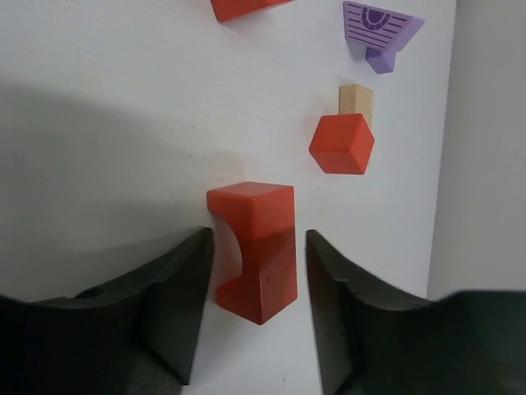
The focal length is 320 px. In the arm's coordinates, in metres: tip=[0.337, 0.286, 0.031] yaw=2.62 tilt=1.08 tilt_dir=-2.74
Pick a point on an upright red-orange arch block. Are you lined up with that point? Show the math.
Upright red-orange arch block: pixel (255, 247)
Going straight down, the gripper lands at: (257, 236)
Gap right in the picture ≈ -0.012 m
Gap up in the picture ≈ -0.002 m
Picture right, in the arm's axes = (cos(yaw), sin(yaw)) = (cos(2.62), sin(2.62)) = (-0.867, 0.498)
Picture up, in the arm's axes = (-sin(yaw), cos(yaw)) = (-0.498, -0.867)
Move = gap right × picture right + gap up × picture up = -0.012 × (-0.867, 0.498) + (-0.002) × (-0.498, -0.867) = (0.011, -0.004) m
Goal = tip + move = (0.337, 0.286) + (0.011, -0.004) = (0.348, 0.282) m
Length of the move = √(0.011² + (-0.004)²) = 0.012 m
Lined up (within 0.02 m)? 0.012 < 0.02, so yes
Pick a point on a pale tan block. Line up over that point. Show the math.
Pale tan block: pixel (357, 100)
Going straight down, the gripper lands at: (257, 236)
Gap right in the picture ≈ 0.113 m
Gap up in the picture ≈ 0.080 m
Picture right, in the arm's axes = (cos(yaw), sin(yaw)) = (cos(2.62), sin(2.62)) = (-0.867, 0.498)
Picture up, in the arm's axes = (-sin(yaw), cos(yaw)) = (-0.498, -0.867)
Move = gap right × picture right + gap up × picture up = 0.113 × (-0.867, 0.498) + 0.080 × (-0.498, -0.867) = (-0.138, -0.013) m
Goal = tip + move = (0.337, 0.286) + (-0.138, -0.013) = (0.199, 0.273) m
Length of the move = √((-0.138)² + (-0.013)²) = 0.139 m
Lined up to begin with (within 0.02 m)? 0.139 ≥ 0.02, so no
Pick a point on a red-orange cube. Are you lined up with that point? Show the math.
Red-orange cube: pixel (341, 144)
Going straight down, the gripper lands at: (257, 236)
Gap right in the picture ≈ 0.076 m
Gap up in the picture ≈ 0.046 m
Picture right, in the arm's axes = (cos(yaw), sin(yaw)) = (cos(2.62), sin(2.62)) = (-0.867, 0.498)
Picture up, in the arm's axes = (-sin(yaw), cos(yaw)) = (-0.498, -0.867)
Move = gap right × picture right + gap up × picture up = 0.076 × (-0.867, 0.498) + 0.046 × (-0.498, -0.867) = (-0.089, -0.002) m
Goal = tip + move = (0.337, 0.286) + (-0.089, -0.002) = (0.248, 0.284) m
Length of the move = √((-0.089)² + (-0.002)²) = 0.089 m
Lined up (within 0.02 m)? 0.089 ≥ 0.02, so no
